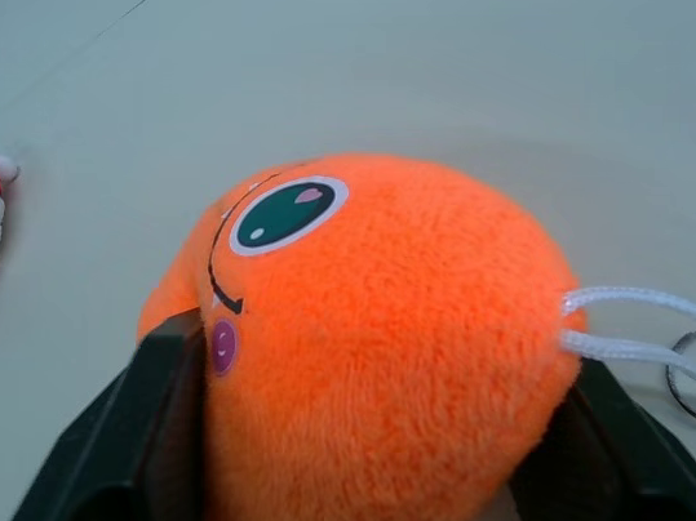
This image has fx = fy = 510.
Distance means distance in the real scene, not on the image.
The spot at column 515, row 279 from the spot at column 390, row 237, distance? 17mm.
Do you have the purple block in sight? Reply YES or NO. NO.
